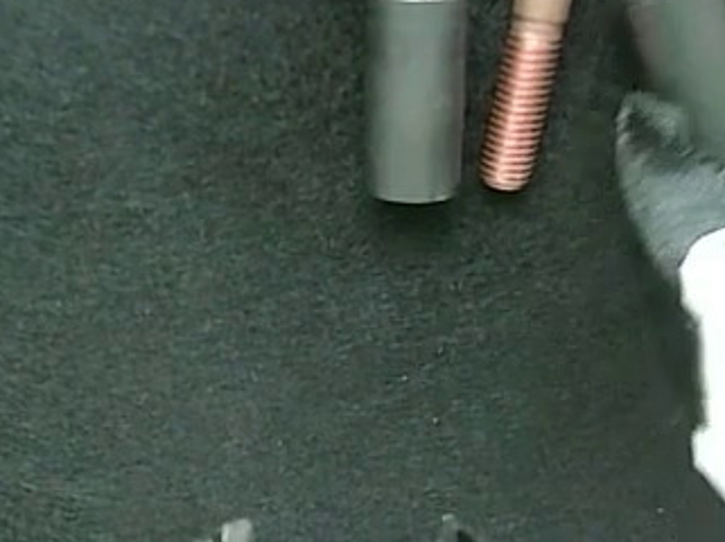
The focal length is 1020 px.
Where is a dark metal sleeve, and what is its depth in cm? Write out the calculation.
Position in the image: (414, 28)
Endpoints: (369, 95), (463, 98)
Size in pixels = sqrt((463 - 369)^2 + (98 - 95)^2) = 94 px
Physical size: about 1.6 cm
Distance = focal length * physical size / size in pixels = 1020 * 1.6 / 94 = 17.4 cm
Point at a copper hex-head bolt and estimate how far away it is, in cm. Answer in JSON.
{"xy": [516, 152], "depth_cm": 18.3}
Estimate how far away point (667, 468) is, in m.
0.219
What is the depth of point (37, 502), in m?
0.222
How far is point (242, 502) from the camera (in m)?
0.223
